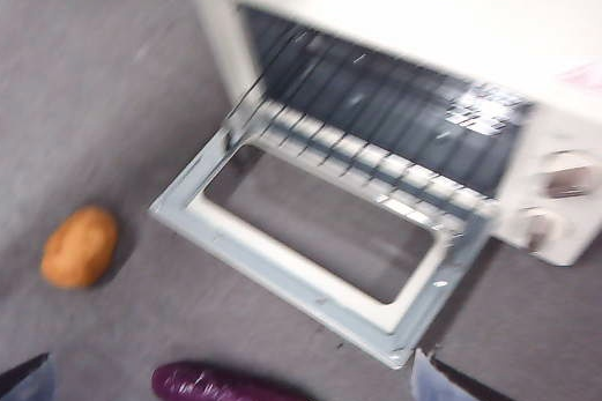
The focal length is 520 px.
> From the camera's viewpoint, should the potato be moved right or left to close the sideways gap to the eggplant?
Right
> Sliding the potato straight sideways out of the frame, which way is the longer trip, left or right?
Right
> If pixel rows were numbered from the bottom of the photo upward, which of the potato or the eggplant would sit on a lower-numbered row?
The eggplant
